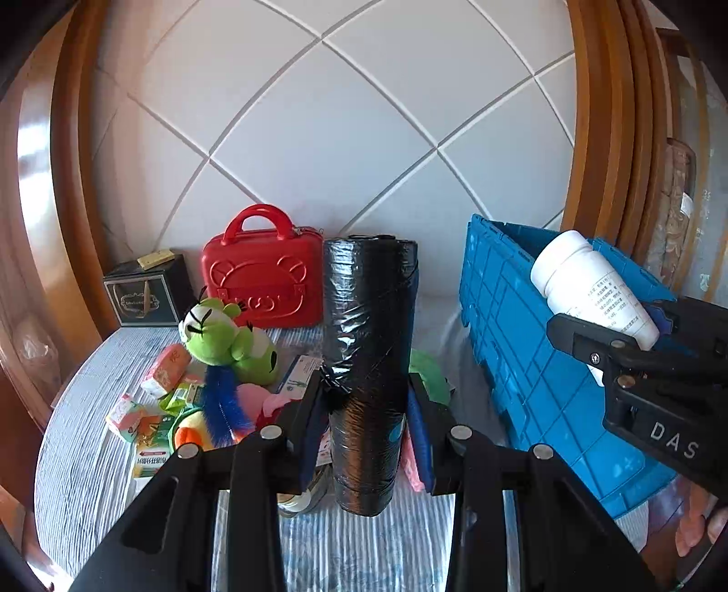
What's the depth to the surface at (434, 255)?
763mm
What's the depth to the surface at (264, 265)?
562mm
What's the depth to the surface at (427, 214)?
696mm
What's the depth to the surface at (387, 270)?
93mm
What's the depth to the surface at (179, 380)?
472mm
